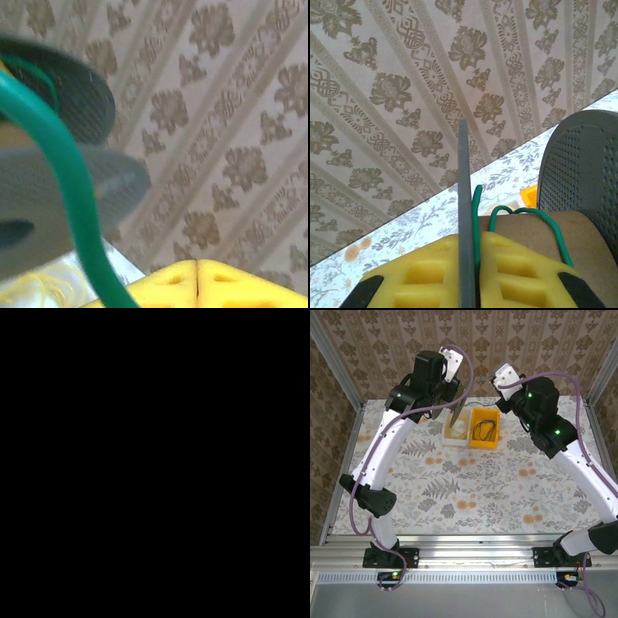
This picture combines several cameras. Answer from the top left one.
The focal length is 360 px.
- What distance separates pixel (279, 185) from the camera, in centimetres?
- 47.9 centimetres
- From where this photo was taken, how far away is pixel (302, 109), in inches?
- 17.0 inches
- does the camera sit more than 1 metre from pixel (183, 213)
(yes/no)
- no
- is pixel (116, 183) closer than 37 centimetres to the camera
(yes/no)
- yes
